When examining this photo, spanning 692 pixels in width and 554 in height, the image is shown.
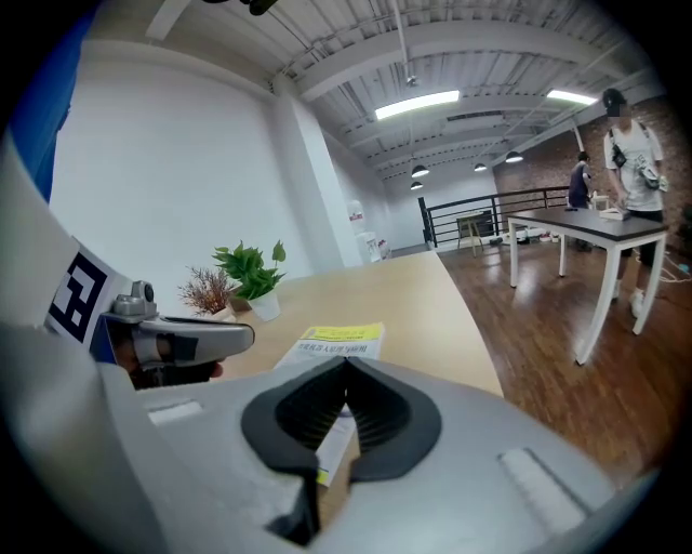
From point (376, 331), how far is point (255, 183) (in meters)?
1.285

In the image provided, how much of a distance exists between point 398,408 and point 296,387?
0.046 metres

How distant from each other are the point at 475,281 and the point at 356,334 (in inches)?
81.89

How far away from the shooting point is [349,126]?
2.458 m

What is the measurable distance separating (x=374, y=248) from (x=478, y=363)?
2135 millimetres

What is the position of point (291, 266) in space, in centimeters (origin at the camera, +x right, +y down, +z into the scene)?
(-45.1, -6.3, 124.5)

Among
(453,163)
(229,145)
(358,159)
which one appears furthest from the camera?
(453,163)

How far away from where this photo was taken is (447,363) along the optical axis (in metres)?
0.190

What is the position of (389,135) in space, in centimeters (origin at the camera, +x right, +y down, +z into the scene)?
(95.6, -321.4, 303.2)

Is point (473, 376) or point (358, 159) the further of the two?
point (358, 159)

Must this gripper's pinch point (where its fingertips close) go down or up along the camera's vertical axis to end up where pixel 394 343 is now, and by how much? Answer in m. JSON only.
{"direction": "down", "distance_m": 0.066}

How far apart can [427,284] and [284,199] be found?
1328 mm

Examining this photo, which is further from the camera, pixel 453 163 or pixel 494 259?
pixel 453 163

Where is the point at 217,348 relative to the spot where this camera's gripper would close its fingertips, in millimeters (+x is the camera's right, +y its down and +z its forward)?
(-106, 11, 5)

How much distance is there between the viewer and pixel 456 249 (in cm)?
294.7

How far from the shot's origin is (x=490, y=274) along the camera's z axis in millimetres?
1715

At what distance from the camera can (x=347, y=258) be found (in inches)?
63.32

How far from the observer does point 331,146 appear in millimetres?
2268

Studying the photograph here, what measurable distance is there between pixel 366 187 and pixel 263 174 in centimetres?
301.3

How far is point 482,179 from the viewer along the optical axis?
12.146 feet

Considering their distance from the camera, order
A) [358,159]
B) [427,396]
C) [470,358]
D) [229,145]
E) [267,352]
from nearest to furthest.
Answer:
[427,396] → [470,358] → [267,352] → [229,145] → [358,159]

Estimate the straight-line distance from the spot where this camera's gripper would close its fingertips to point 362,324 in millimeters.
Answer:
253

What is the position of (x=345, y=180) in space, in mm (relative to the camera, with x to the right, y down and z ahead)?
(-51, -1627, 2572)

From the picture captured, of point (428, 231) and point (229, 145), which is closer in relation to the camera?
point (229, 145)

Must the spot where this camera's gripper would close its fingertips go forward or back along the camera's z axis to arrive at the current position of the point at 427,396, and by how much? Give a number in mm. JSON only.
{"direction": "back", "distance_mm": 52}

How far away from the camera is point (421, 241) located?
491.6 centimetres

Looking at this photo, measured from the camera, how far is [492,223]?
8.207 ft
